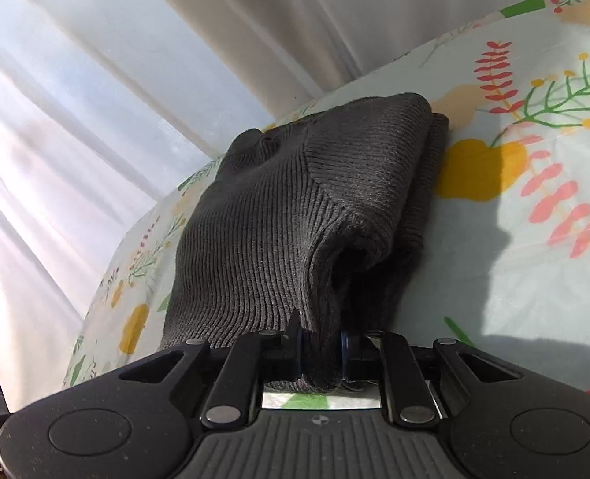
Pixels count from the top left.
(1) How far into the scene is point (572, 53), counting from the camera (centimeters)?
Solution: Roughly 15.8 cm.
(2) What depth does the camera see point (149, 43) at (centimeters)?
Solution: Roughly 43.1 cm.
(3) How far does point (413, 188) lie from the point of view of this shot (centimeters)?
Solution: Roughly 17.1 cm.
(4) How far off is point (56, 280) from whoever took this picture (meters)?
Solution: Roughly 0.722 m.
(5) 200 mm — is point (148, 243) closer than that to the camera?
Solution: No.
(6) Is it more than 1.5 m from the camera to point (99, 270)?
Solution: No.
